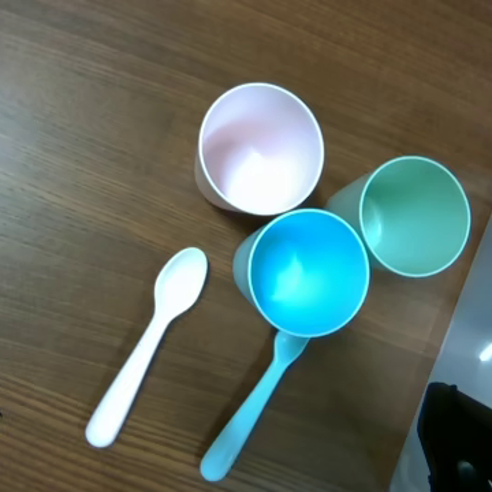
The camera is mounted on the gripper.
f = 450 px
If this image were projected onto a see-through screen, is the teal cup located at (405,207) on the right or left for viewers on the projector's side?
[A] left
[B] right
B
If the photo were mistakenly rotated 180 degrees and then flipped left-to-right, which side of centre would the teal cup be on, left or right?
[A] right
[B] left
A
